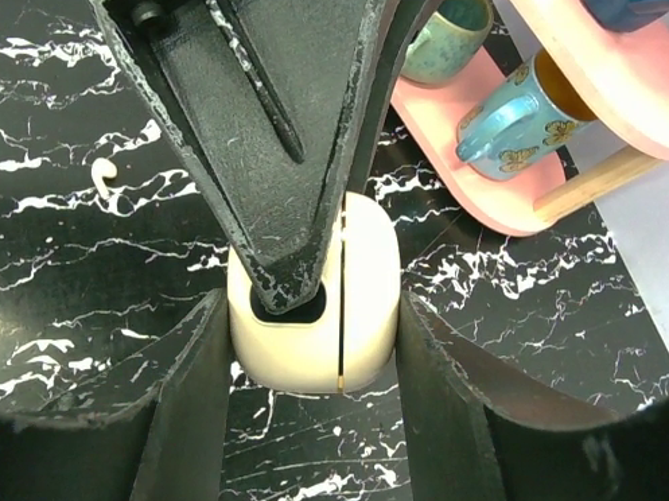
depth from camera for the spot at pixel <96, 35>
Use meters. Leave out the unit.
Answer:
0.45
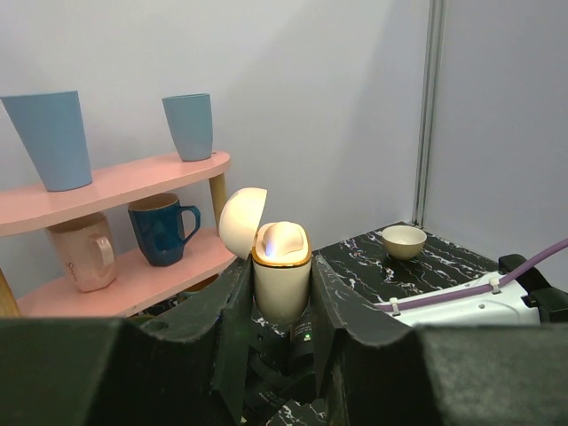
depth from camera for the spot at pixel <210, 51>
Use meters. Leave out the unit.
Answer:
0.70
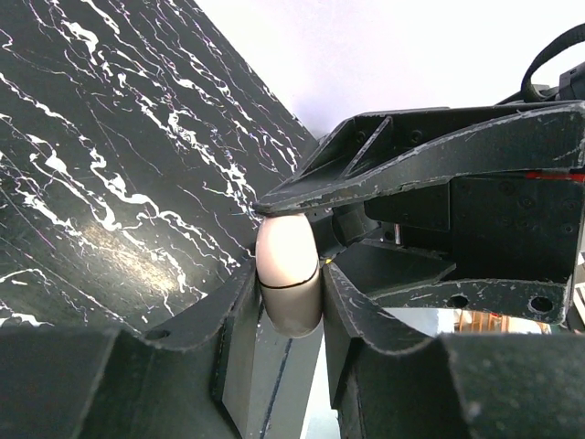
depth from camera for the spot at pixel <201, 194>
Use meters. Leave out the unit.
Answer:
0.48
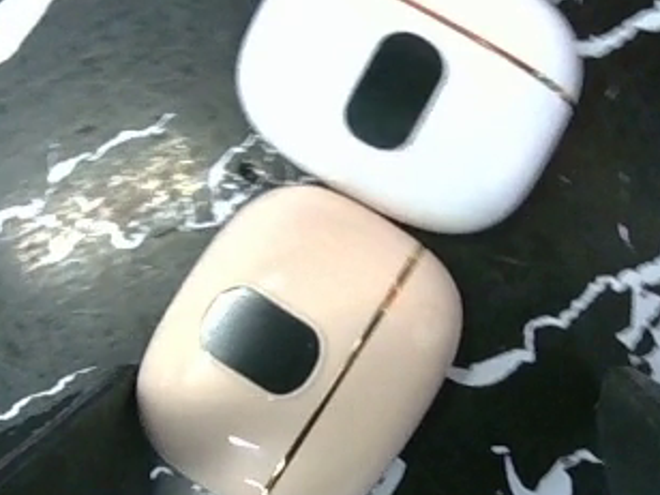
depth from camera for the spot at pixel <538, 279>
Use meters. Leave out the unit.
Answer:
0.15
